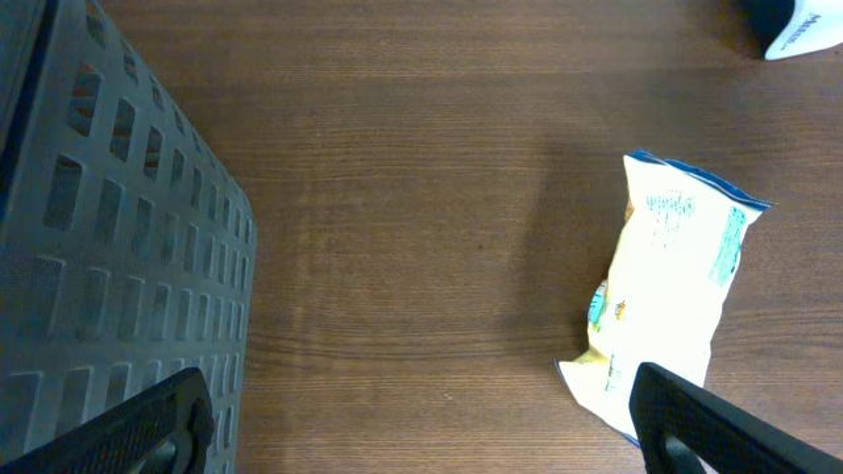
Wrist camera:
Say how far the tool tip is from the long packet seen at (660, 296).
I estimate 278 mm.
Depth estimate for the grey perforated basket seen at (129, 235), please.
The grey perforated basket seen at (129, 235) sits about 184 mm away.
Does the grey perforated basket seen at (129, 235) lie on the left-hand or right-hand side of the gripper?
My answer: left.
